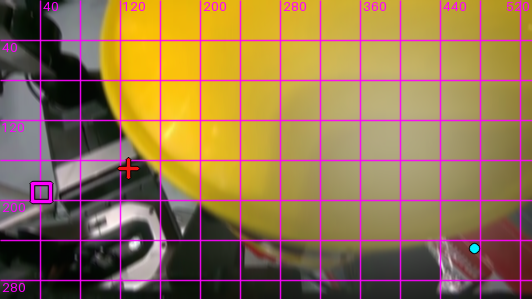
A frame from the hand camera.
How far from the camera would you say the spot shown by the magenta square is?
1440 millimeters from the camera.
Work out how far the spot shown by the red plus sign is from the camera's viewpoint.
It's about 462 millimeters away.
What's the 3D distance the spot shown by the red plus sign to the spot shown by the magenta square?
1373 millimeters
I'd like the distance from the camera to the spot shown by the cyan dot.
518 millimeters or so.
